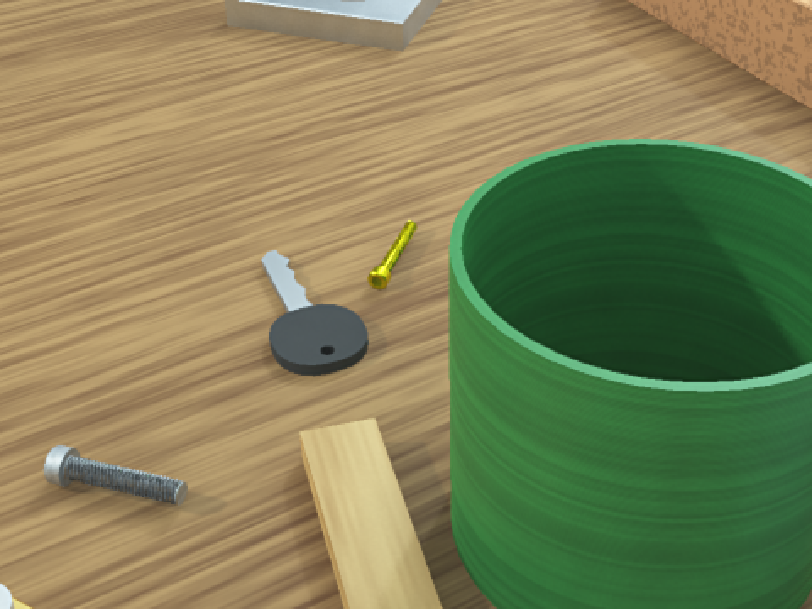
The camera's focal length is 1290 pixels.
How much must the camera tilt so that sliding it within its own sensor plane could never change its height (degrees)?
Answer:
53°
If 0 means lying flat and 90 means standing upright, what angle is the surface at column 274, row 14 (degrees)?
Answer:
89°
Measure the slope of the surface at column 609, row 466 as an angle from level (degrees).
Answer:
90°
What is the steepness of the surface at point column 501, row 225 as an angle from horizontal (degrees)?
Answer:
90°
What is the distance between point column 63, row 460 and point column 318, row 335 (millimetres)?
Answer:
78 mm
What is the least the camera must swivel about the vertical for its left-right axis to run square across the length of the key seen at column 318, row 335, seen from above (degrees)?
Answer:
21°
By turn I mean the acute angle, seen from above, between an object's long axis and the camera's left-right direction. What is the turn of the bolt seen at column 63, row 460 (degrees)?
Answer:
19°
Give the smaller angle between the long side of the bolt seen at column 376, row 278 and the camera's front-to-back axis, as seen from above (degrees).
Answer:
20°
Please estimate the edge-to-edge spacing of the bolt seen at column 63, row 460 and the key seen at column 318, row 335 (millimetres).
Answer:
51 mm
